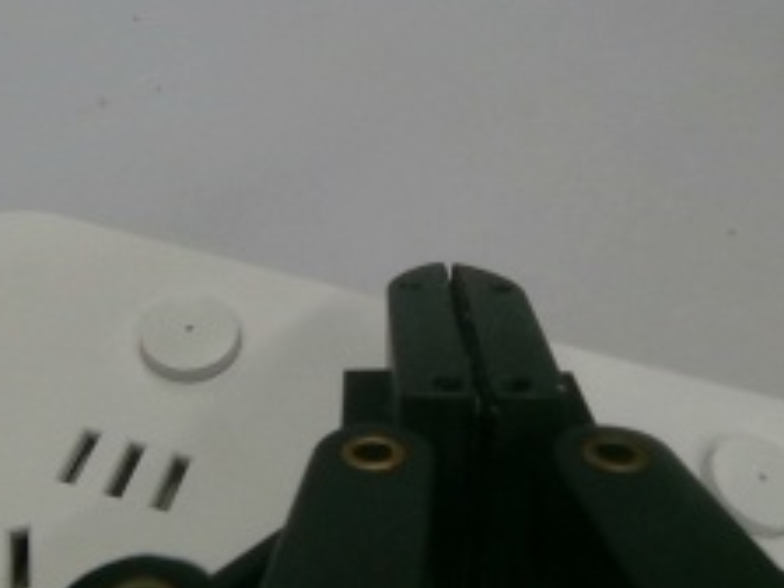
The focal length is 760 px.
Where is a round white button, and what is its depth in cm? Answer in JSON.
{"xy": [187, 327], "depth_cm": 11.1}
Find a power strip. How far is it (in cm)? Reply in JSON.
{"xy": [64, 414], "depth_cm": 10.2}
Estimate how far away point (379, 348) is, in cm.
11.4
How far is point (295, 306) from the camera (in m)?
0.12
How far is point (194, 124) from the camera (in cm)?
18.6
